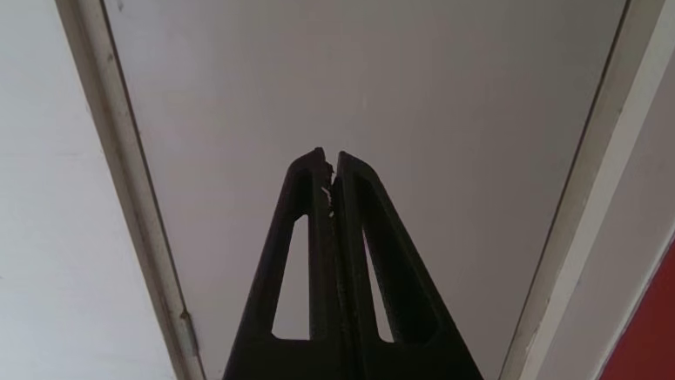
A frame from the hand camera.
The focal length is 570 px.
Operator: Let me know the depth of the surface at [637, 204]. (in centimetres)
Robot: 68.0 centimetres
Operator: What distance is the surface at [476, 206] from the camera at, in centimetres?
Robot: 72.3 centimetres
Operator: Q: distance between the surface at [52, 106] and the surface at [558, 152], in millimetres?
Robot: 564 millimetres
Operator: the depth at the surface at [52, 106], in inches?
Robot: 22.9 inches
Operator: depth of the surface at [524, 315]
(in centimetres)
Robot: 86.5 centimetres
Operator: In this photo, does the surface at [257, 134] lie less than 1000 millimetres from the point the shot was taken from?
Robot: yep
